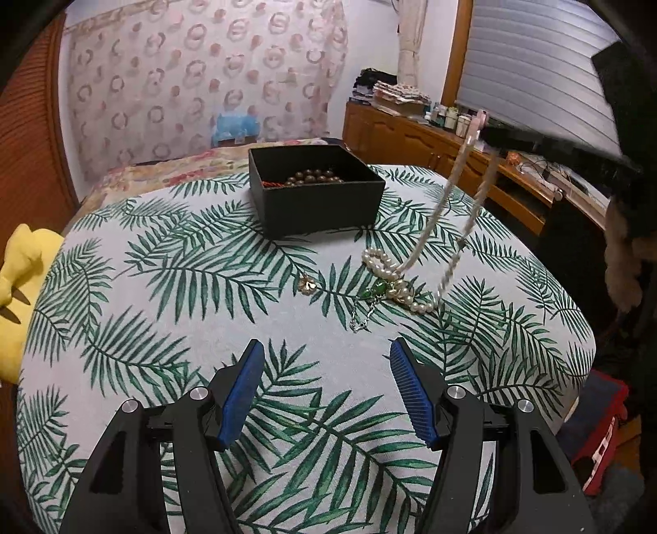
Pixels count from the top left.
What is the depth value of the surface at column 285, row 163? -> 31.0 cm
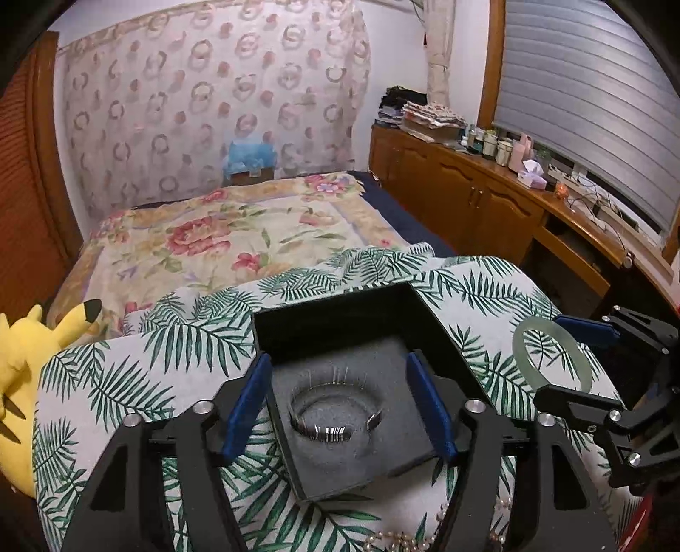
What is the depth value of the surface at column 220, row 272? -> 71.4 cm
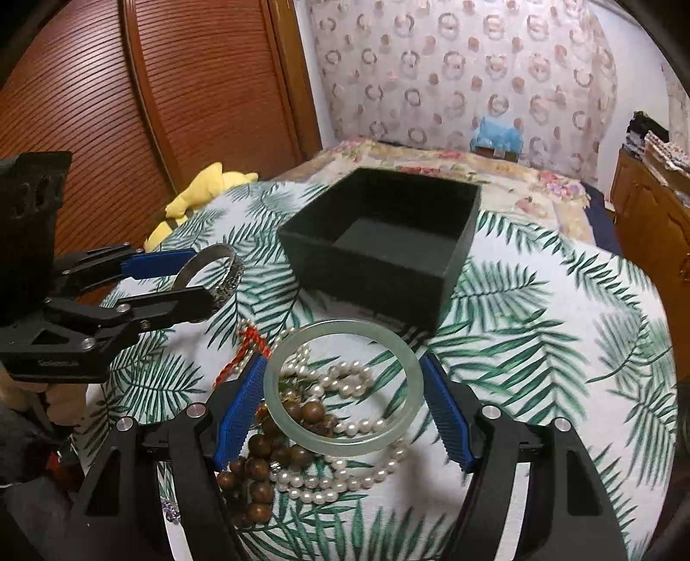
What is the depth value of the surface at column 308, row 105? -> 185.2 cm
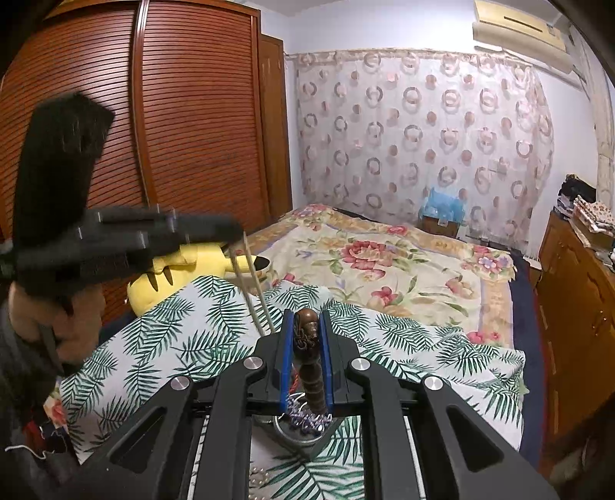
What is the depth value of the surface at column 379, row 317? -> 73.3 cm
